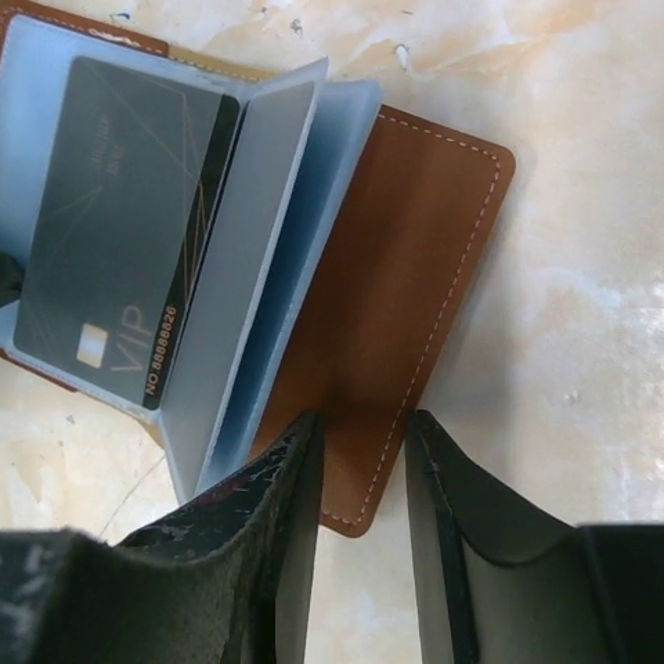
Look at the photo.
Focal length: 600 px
Q1. Counting everything to the gripper's left as seen by the camera, is the dark grey VIP card near (145, 132) one of the things counted?
A1. yes

Q2. If air were blown at the dark grey VIP card near (145, 132) from the outside inward toward the photo's middle, which way would the dark grey VIP card near (145, 132) be pushed, left or right?
A2. right

